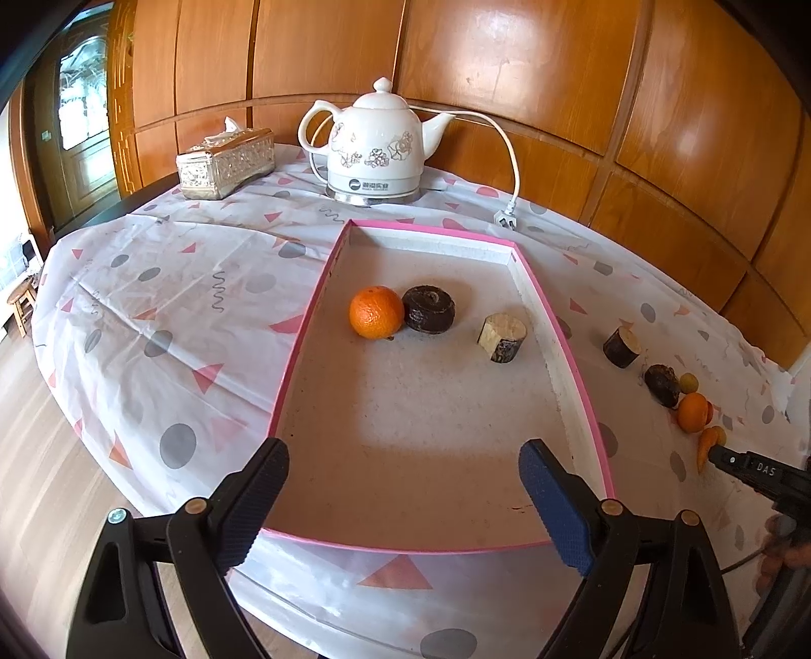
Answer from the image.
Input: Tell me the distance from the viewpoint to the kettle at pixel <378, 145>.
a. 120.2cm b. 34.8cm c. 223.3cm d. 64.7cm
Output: b.
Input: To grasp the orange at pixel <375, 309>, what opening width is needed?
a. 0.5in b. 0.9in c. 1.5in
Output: c.
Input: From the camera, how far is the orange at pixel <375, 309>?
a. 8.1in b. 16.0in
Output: a.
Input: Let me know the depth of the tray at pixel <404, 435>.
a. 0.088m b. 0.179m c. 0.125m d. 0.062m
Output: b.
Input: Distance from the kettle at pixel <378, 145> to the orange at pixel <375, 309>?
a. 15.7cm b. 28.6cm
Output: b.
